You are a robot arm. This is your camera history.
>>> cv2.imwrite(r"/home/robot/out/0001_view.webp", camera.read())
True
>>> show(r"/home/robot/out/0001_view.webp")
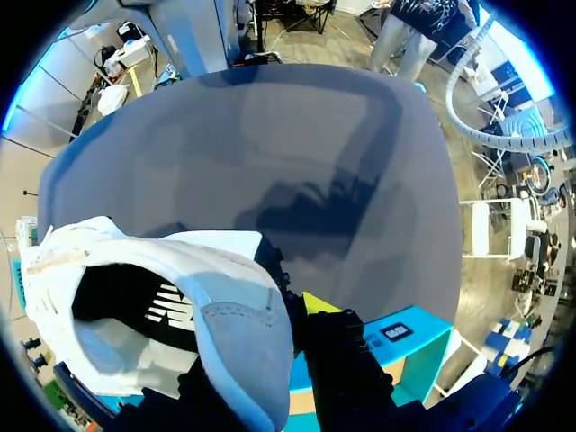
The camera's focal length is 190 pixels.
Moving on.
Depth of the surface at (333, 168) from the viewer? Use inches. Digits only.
14.1

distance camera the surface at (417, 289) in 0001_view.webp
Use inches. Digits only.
14.3

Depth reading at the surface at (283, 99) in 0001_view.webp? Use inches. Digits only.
14.0

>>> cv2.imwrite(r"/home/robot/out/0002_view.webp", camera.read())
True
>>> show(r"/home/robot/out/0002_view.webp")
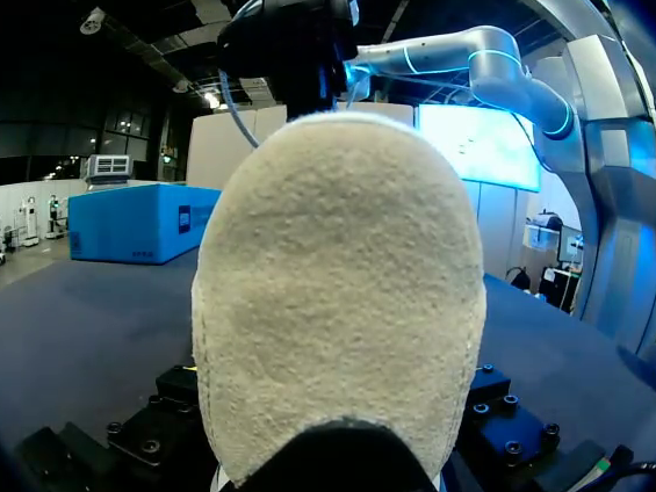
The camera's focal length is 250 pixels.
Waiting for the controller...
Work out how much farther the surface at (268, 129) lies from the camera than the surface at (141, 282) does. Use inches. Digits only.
78.2

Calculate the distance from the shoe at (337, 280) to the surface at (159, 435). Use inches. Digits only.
2.4

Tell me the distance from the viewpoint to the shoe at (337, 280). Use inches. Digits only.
1.7

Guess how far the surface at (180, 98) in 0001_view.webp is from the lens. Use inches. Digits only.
13.2

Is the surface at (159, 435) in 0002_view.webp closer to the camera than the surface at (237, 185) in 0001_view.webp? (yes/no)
Yes

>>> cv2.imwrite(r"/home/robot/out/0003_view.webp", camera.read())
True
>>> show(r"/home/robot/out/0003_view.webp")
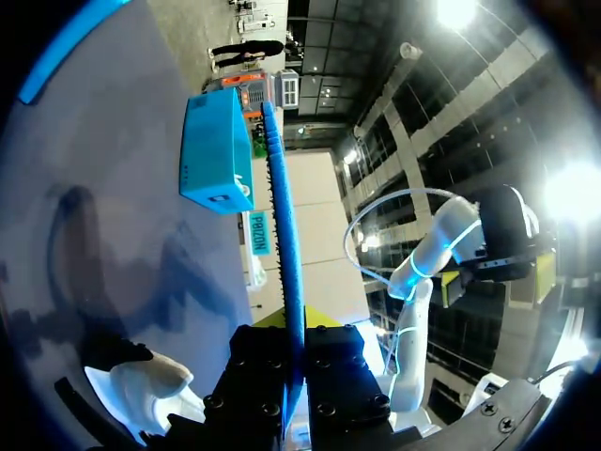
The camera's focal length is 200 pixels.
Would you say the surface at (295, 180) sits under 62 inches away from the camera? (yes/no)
No

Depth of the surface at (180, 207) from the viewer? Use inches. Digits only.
15.8

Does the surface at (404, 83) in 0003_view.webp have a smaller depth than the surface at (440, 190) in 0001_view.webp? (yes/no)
No

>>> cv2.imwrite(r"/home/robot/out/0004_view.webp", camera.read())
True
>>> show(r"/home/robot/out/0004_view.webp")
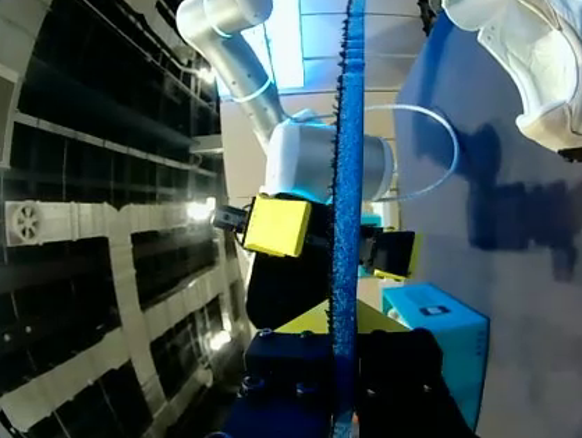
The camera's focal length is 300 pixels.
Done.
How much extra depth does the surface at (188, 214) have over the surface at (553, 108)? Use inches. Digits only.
242.7

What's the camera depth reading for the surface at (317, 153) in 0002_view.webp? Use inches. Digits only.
1.8

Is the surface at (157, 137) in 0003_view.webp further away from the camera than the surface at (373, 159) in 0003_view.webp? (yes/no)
No

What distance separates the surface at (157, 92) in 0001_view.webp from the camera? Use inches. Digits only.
13.0

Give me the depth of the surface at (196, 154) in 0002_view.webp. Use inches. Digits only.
93.5

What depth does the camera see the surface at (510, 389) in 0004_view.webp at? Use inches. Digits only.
12.3

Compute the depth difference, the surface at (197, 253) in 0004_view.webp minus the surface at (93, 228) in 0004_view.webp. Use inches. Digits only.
99.5

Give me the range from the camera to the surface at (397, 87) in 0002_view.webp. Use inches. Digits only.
162.7

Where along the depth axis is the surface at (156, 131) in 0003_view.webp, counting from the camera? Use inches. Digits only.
11.0

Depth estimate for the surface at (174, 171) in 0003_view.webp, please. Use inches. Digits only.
14.6

